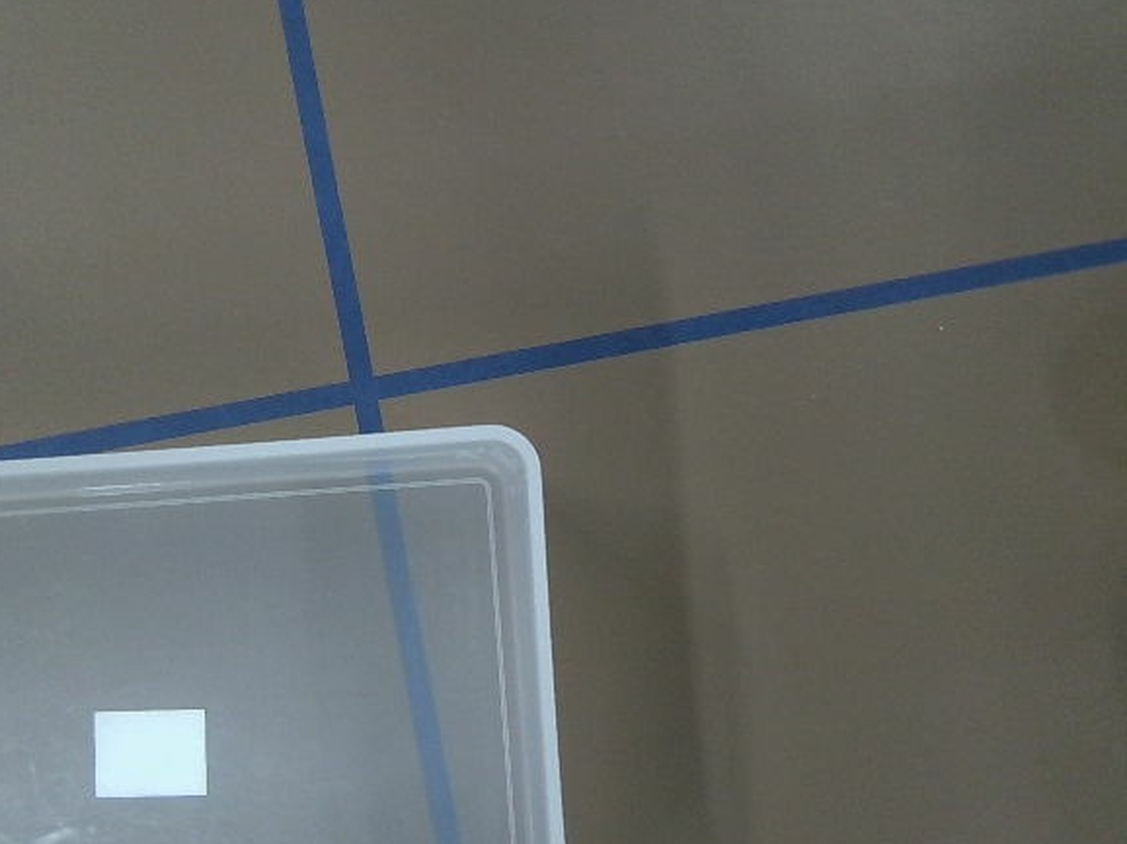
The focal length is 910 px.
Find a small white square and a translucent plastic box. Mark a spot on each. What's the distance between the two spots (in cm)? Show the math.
Small white square: at (149, 749), depth ≈ 37.0 cm
Translucent plastic box: at (223, 685), depth ≈ 37.1 cm
Gap in the image plane ≈ 4.0 cm
Depth gap = 37.1 − 37.0 = 0.1 cm
Distance = √(gap in the image plane² + depth gap²) = √(4.0² + 0.1²) = 4.0 cm
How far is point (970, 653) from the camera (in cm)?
37.7
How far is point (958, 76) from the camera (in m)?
0.382
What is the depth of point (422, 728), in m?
0.372
